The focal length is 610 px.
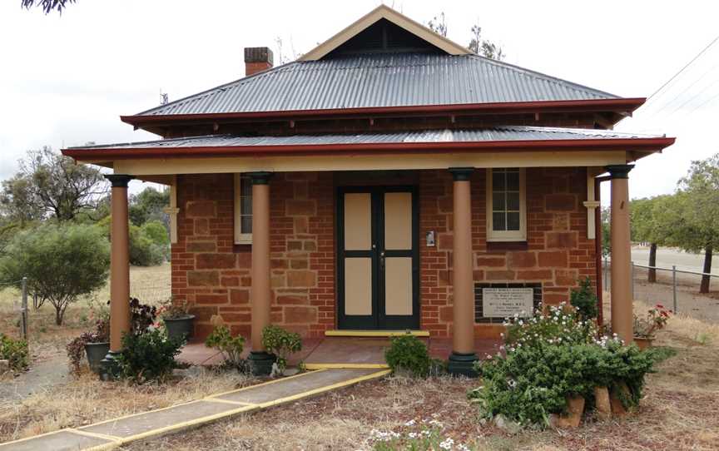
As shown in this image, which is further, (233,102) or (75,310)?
(75,310)

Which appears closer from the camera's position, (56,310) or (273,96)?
(273,96)

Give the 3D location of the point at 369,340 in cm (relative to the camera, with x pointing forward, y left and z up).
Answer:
(912, -14, -172)

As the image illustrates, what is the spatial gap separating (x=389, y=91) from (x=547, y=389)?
19.8 feet

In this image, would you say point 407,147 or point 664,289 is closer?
point 407,147

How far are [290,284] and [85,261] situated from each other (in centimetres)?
664

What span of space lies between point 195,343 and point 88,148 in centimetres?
337

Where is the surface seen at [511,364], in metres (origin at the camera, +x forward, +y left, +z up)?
(5.87, -1.46, -1.34)

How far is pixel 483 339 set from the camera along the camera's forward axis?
356 inches

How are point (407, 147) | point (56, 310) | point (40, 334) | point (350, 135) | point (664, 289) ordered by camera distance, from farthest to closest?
1. point (664, 289)
2. point (56, 310)
3. point (40, 334)
4. point (350, 135)
5. point (407, 147)

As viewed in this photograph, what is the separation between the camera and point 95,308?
16297 millimetres

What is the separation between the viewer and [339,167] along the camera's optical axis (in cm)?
747

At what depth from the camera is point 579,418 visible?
215 inches

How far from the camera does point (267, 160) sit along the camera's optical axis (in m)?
7.54

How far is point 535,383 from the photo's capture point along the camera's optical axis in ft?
18.1

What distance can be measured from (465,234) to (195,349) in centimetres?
425

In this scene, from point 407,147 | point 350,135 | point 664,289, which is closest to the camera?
point 407,147

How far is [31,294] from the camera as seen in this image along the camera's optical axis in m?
13.9

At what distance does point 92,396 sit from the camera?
674 centimetres

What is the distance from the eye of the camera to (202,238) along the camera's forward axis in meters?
9.45

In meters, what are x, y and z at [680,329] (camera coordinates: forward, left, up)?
(11.70, -6.15, -1.99)

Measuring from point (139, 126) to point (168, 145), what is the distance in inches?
92.2

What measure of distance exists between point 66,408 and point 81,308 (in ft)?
36.4
